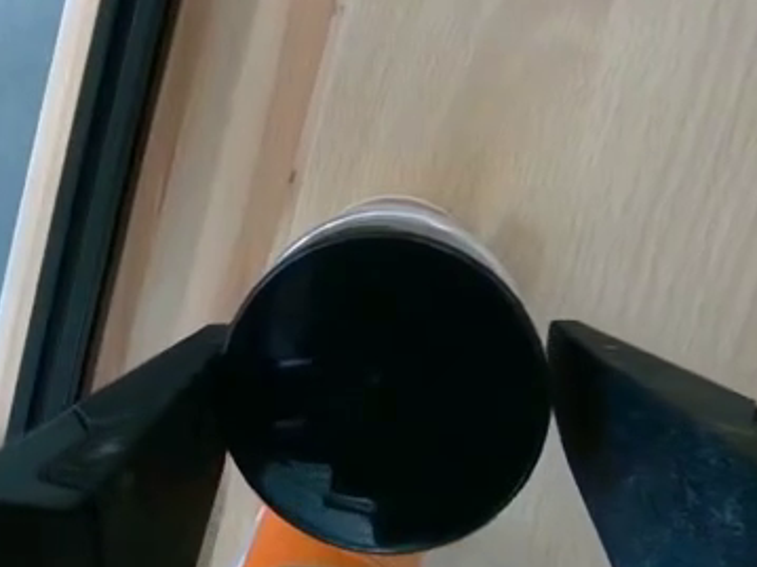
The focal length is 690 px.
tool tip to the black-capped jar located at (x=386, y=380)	2.4 cm
